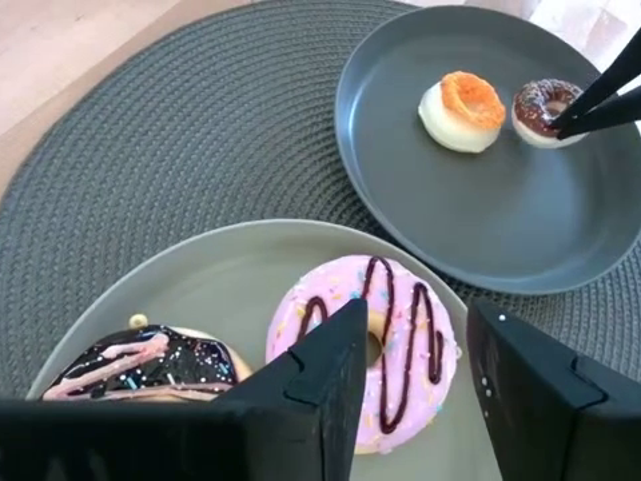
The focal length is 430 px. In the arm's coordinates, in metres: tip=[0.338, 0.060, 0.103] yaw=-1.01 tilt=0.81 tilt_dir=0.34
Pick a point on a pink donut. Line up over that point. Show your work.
Pink donut: at (379, 349)
Spot straight below the gripper: (347, 380)
Error right in the image ≈ 0.011 m
Error up in the image ≈ 0.011 m
Image right, in the arm's axes = (cos(yaw), sin(yaw)) = (cos(-1.01), sin(-1.01)) = (0.532, -0.847)
Image up, in the arm's axes = (-sin(yaw), cos(yaw)) = (0.847, 0.532)
Move = error right × image right + error up × image up = 0.011 × (0.532, -0.847) + 0.011 × (0.847, 0.532) = (0.015, -0.003) m
Target = tip + move = (0.338, 0.060) + (0.015, -0.003) = (0.353, 0.057) m
Distance to move = √(0.015² + (-0.003)²) = 0.015 m
Lined up before moving (within 0.02 m)? 0.015 < 0.02, so yes
